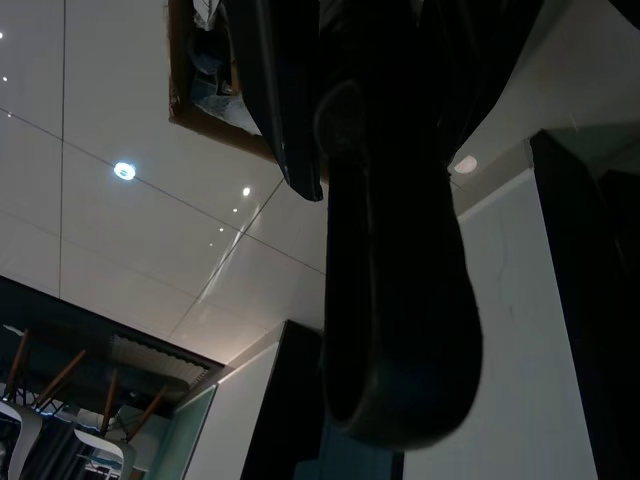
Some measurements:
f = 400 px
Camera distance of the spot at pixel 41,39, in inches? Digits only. 33.5
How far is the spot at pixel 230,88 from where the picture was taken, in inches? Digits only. 27.4
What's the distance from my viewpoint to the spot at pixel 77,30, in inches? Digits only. 32.3
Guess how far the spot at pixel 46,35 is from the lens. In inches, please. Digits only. 33.1
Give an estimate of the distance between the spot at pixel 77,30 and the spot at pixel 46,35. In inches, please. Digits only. 3.2
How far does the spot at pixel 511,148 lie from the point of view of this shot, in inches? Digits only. 33.1
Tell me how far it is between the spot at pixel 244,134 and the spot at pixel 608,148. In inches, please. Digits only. 28.7
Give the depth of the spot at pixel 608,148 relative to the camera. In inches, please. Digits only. 31.8
